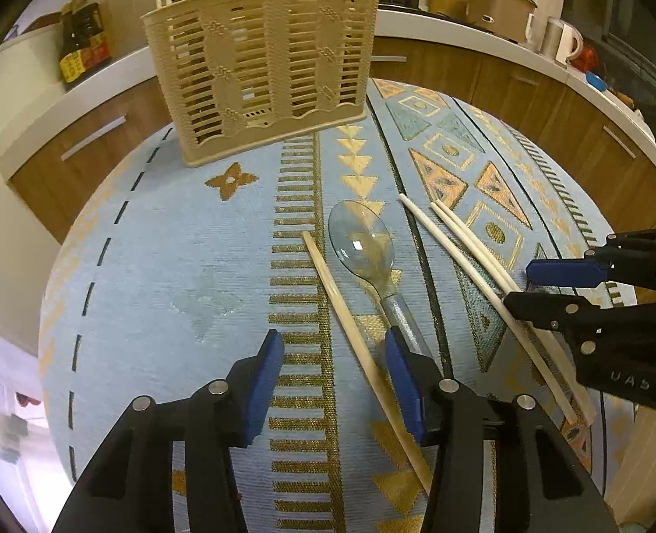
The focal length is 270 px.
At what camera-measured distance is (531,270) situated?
143 mm

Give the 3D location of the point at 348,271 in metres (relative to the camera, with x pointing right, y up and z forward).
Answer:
(0.012, -0.003, 0.153)

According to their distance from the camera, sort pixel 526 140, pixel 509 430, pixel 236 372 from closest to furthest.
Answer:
pixel 509 430, pixel 236 372, pixel 526 140

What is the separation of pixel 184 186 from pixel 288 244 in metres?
0.11

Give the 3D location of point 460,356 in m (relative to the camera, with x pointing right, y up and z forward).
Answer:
(0.071, -0.048, 0.126)

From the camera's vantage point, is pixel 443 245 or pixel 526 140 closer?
pixel 443 245

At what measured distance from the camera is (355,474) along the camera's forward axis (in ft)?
0.32

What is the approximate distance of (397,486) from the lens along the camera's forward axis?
0.301 feet

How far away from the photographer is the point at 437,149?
8.85 inches

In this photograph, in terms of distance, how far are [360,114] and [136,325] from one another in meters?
0.27

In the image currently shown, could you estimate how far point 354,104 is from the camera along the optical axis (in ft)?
0.76

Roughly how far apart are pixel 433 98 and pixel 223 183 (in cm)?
29.9

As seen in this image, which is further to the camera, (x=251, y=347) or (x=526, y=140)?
(x=526, y=140)

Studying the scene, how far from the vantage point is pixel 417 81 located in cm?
43.0

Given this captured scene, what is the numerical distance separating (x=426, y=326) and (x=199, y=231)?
0.15 metres

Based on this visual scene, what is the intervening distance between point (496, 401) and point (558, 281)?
118mm

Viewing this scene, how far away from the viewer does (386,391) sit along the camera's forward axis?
0.12m

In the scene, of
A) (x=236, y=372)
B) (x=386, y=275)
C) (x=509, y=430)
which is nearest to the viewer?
(x=509, y=430)

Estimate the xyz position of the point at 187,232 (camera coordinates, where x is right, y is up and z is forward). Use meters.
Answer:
(-0.098, 0.024, 0.168)

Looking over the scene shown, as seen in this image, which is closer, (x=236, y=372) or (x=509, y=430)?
(x=509, y=430)

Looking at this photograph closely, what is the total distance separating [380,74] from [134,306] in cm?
50.6

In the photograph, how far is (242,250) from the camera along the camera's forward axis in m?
0.16

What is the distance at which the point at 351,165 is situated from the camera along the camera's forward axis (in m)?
0.20
